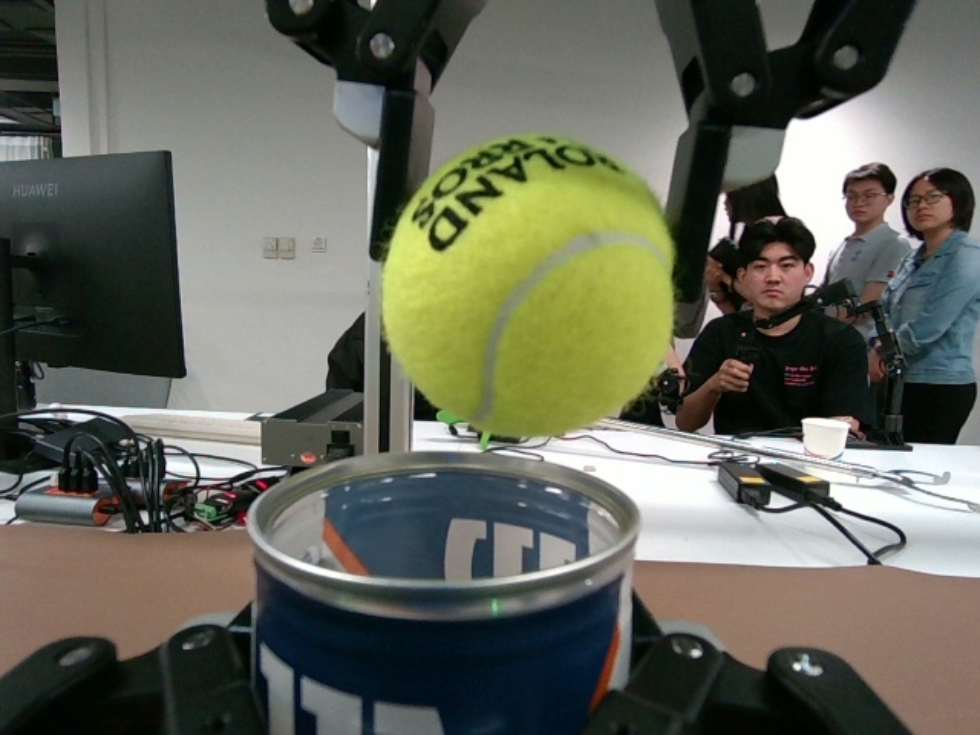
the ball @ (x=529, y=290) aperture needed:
66 mm
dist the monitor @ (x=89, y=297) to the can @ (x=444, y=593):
988 mm
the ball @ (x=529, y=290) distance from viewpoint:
122 mm
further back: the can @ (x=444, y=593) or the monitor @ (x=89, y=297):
the monitor
